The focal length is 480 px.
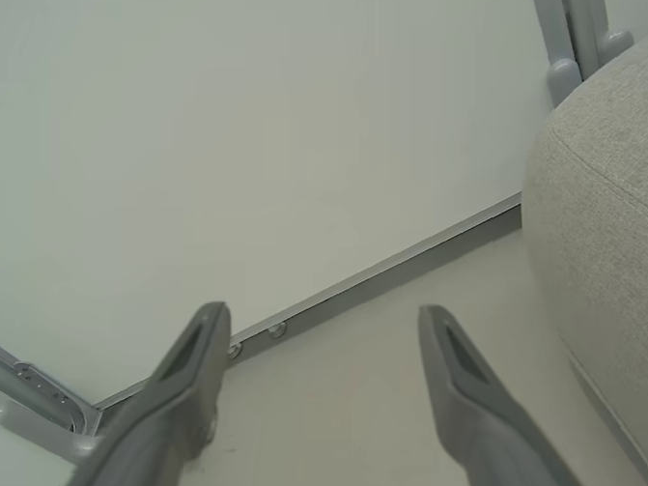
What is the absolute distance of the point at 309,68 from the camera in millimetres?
599

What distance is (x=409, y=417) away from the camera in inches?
24.52

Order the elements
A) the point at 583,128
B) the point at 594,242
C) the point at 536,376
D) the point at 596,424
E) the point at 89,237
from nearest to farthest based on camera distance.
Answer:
1. the point at 594,242
2. the point at 583,128
3. the point at 596,424
4. the point at 536,376
5. the point at 89,237

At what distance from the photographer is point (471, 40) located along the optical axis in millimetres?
602

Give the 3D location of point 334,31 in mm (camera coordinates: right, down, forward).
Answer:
(13, -250, 581)

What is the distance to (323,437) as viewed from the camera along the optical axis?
0.668m

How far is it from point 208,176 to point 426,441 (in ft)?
1.488

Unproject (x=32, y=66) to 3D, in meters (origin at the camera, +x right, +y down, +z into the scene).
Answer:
(-0.345, -0.210, 0.559)

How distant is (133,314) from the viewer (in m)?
0.778

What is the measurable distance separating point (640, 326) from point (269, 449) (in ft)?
1.863

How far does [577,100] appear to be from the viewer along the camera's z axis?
372mm

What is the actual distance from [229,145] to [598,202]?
0.460 metres

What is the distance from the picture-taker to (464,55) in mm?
611

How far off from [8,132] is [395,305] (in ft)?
2.011

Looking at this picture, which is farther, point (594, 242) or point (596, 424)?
point (596, 424)

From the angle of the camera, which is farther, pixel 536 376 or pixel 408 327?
pixel 408 327

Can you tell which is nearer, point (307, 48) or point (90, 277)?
point (307, 48)

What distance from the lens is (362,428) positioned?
647mm

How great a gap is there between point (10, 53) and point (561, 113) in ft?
1.927

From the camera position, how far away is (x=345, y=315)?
33.13 inches

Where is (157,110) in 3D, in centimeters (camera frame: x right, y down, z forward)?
(-21.0, -16.7, 60.5)

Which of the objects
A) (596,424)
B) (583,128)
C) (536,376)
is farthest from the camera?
(536,376)

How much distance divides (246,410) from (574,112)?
2.137ft
